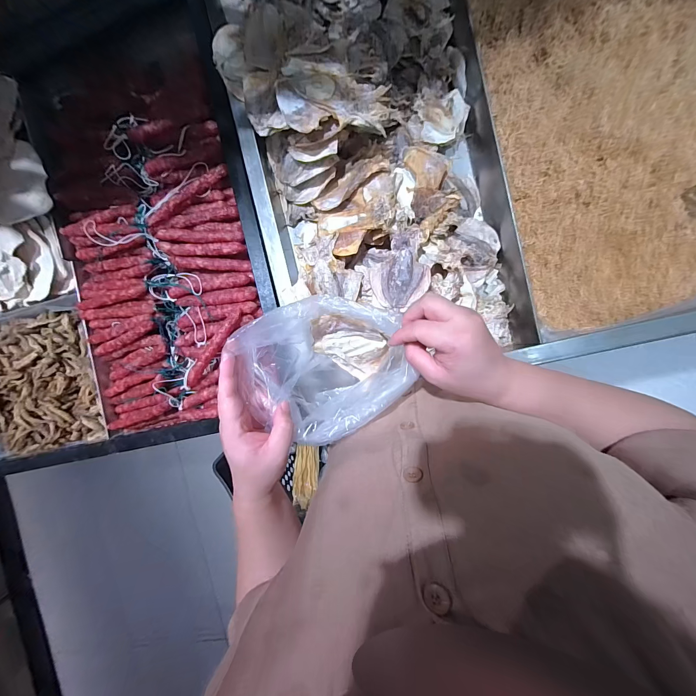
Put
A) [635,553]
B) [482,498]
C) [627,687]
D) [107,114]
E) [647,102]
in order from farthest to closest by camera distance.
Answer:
[107,114]
[647,102]
[482,498]
[635,553]
[627,687]

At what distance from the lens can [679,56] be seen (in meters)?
0.43

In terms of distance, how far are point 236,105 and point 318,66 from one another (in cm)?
16.6

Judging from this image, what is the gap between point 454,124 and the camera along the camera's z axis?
1.579 ft

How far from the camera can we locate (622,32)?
0.44 meters

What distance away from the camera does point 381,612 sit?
0.585 feet

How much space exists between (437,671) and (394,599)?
3.5 cm

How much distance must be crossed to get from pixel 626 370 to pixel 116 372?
6.096ft

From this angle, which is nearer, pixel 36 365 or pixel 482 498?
pixel 482 498

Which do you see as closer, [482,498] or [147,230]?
[482,498]

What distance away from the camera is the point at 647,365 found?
1285mm

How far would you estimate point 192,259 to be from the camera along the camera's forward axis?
21.82 inches

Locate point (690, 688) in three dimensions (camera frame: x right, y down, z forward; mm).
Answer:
(139, 138, 121)

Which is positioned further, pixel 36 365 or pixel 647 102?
pixel 36 365

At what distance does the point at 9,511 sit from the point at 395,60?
9.283 feet

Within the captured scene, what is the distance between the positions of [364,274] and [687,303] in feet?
1.61

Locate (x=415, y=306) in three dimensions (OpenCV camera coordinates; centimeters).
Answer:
(6.6, -4.0, 28.9)

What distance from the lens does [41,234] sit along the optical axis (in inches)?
24.51

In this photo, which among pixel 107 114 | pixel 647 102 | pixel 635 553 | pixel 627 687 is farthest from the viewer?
pixel 107 114

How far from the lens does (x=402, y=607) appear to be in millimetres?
176

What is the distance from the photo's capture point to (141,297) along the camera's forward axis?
56.2 centimetres

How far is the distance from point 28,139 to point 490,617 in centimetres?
100.3

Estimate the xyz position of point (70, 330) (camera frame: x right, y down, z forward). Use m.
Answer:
(-0.591, -0.038, 0.632)
